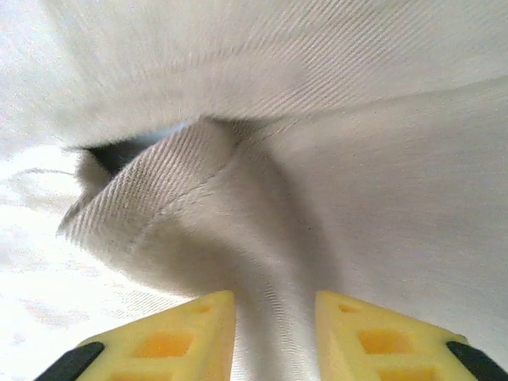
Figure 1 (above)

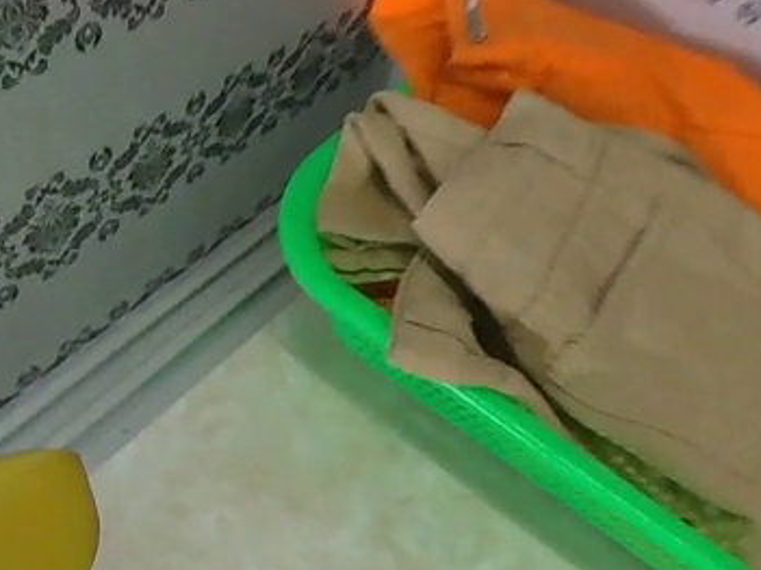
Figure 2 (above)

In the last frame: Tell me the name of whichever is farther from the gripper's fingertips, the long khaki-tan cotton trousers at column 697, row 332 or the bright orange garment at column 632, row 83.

bright orange garment

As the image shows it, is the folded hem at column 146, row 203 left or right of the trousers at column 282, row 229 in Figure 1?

left

